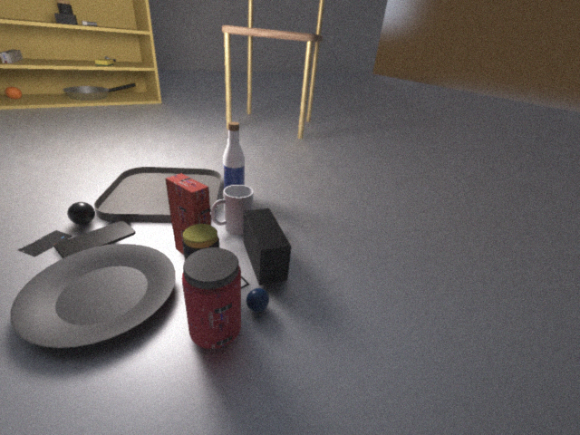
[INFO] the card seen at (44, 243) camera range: 66.8 centimeters
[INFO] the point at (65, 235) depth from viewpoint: 69.9 centimeters
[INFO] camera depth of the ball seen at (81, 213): 71.0 centimeters
